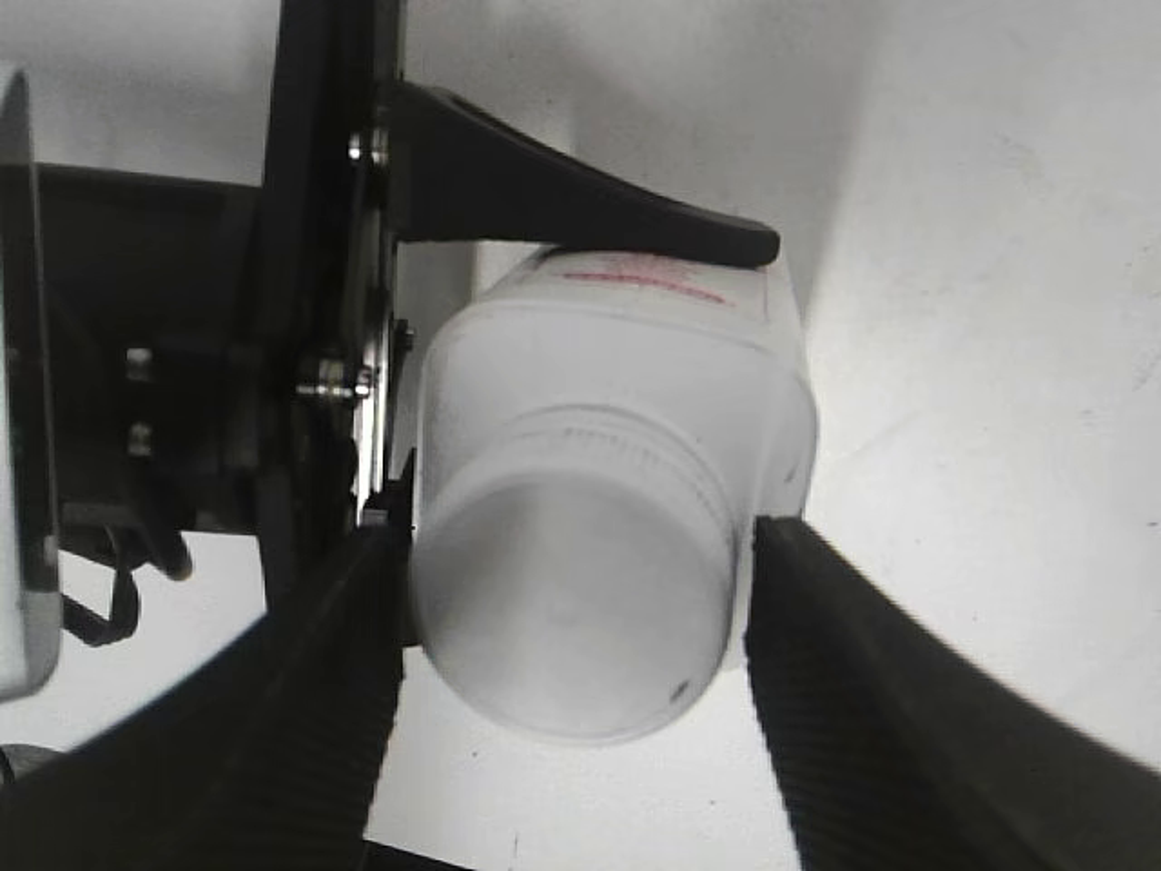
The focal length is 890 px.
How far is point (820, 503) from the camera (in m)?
0.223
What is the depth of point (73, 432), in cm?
14.3
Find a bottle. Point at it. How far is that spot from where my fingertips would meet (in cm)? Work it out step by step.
Where the fingertips would meet: at (575, 589), depth: about 12.1 cm
Bottle: at (619, 403), depth: about 12.2 cm
Ahead = object depth - fingertip depth = 12.2 - 12.1 = 0.1 cm
Right of the fingertips: about 0.6 cm
Down from the fingertips: about -2.5 cm
Distance = sqrt(ahead^2 + right^2 + down^2) = sqrt(0.1^2 + 0.6^2 + (-2.5)^2) = 2.6 cm
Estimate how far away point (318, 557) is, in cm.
17.8
